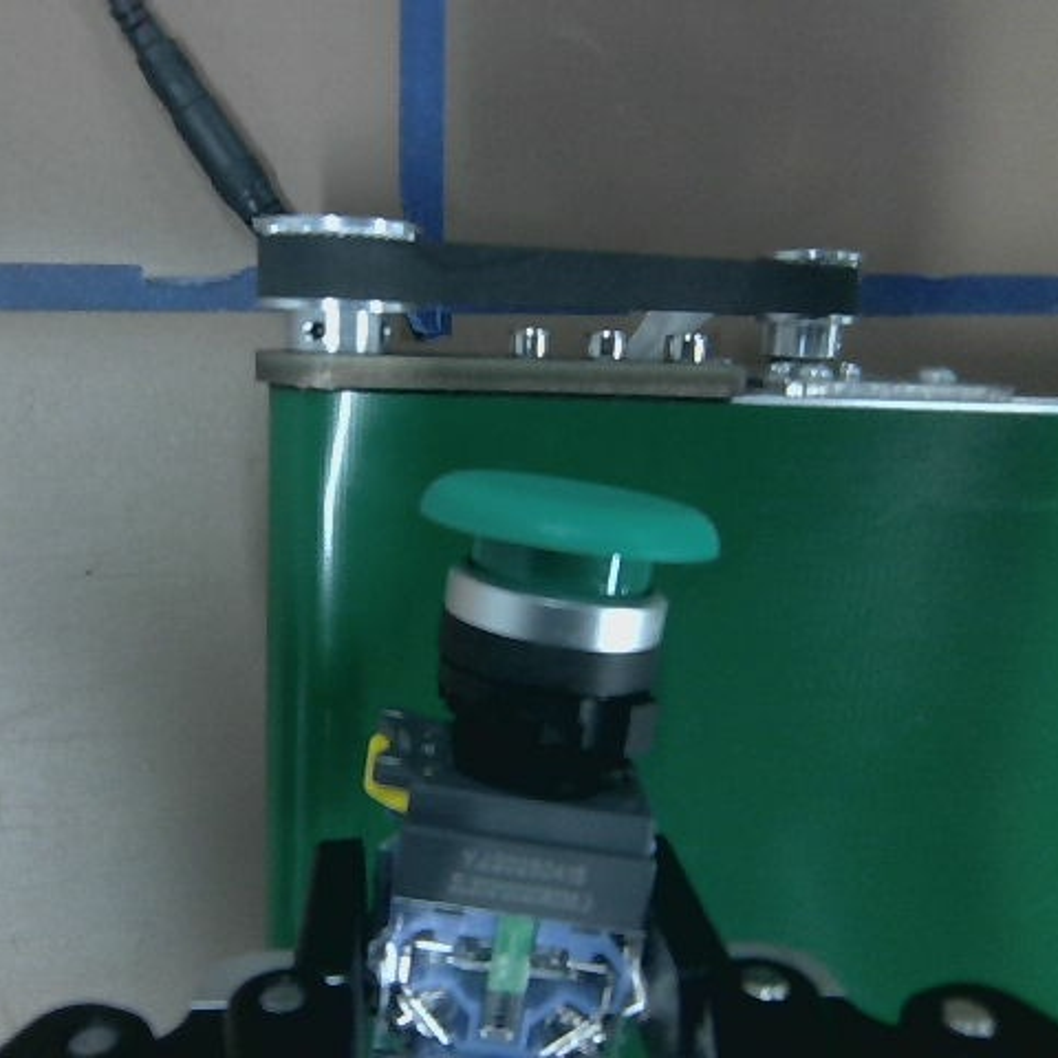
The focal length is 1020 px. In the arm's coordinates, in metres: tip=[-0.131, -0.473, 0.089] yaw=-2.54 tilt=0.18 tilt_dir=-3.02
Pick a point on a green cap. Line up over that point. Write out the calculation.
Green cap: at (547, 534)
Where the gripper would land: (488, 899)
Offset right in the picture ~ 0.005 m
Offset up in the picture ~ 0.061 m
Picture right, in the arm's axes = (cos(yaw), sin(yaw)) = (cos(-2.54), sin(-2.54)) = (-0.824, -0.566)
Picture up, in the arm's axes = (-sin(yaw), cos(yaw)) = (0.566, -0.824)
Move = offset right * picture right + offset up * picture up = 0.005 * (-0.824, -0.566) + 0.061 * (0.566, -0.824) = (0.030, -0.053) m
Goal = tip + move = (-0.131, -0.473) + (0.030, -0.053) = (-0.101, -0.526) m
Length of the move = sqrt(0.030**2 + (-0.053)**2) = 0.061 m
Lined up to begin with (within 0.02 m)? 0.061 >= 0.02, so no
